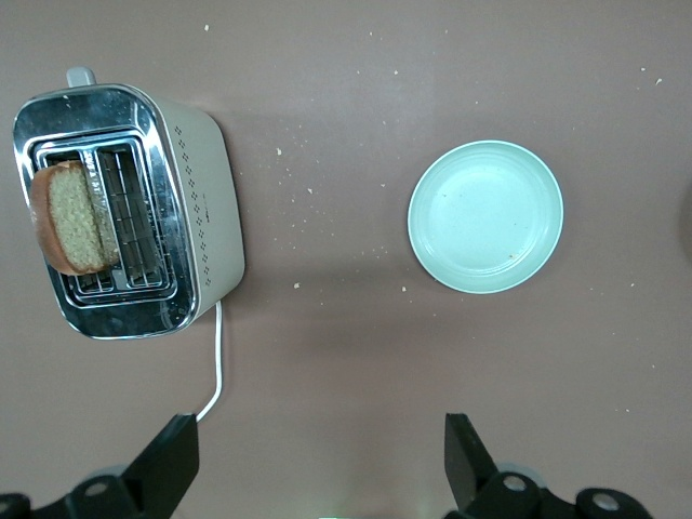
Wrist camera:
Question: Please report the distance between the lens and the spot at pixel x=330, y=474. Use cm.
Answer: about 66 cm

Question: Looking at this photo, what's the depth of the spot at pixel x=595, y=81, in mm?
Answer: about 516 mm

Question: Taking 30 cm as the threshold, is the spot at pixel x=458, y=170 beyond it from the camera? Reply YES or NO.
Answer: YES

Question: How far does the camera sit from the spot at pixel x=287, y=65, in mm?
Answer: about 533 mm

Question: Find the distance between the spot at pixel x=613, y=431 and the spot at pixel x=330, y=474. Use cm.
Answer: about 43 cm

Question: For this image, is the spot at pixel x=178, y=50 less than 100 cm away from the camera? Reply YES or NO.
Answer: YES

